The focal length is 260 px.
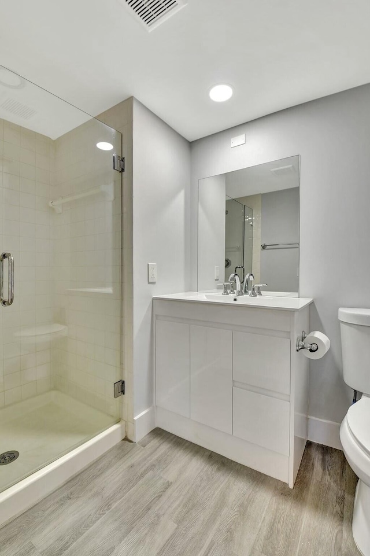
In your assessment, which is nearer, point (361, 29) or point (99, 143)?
point (361, 29)

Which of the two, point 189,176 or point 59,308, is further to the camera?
point 189,176

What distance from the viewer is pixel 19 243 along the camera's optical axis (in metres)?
1.34

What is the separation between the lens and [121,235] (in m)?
1.73

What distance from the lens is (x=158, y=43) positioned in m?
1.26

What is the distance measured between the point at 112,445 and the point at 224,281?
137cm

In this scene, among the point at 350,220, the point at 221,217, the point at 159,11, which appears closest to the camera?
the point at 159,11

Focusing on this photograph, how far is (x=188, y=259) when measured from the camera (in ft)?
7.33

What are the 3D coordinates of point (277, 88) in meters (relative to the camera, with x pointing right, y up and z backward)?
(0.56, 1.15, -1.57)

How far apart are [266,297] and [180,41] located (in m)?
1.54

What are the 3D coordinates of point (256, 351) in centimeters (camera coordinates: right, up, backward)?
(39, -40, -140)

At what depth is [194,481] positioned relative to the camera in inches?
53.9

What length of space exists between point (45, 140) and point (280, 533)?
88.2 inches

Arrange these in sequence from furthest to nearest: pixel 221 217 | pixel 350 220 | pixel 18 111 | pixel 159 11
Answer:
pixel 221 217, pixel 350 220, pixel 18 111, pixel 159 11

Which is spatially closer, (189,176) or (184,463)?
(184,463)

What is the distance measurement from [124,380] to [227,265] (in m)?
1.14

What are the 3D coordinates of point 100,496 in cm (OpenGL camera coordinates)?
(-41, -107, -127)

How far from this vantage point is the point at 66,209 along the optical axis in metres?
1.54

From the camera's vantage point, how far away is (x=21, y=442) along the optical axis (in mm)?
1358

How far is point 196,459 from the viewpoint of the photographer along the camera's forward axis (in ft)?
5.02

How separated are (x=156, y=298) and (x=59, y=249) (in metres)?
0.68

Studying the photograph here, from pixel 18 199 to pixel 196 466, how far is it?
1744 mm

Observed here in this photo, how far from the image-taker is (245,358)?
1.44 m
